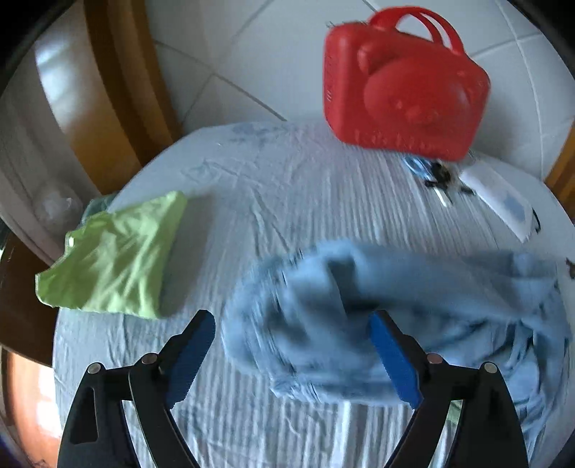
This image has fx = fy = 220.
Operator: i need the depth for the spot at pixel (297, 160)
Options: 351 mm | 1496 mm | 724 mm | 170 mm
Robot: 351 mm
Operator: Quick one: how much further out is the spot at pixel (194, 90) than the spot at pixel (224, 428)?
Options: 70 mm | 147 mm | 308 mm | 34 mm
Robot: 308 mm
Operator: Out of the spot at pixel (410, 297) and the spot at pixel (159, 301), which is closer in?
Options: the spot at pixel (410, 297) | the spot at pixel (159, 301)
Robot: the spot at pixel (410, 297)
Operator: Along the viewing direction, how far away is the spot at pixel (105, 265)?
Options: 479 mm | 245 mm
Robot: 245 mm
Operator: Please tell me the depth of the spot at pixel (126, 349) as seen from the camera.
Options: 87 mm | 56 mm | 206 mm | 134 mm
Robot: 206 mm
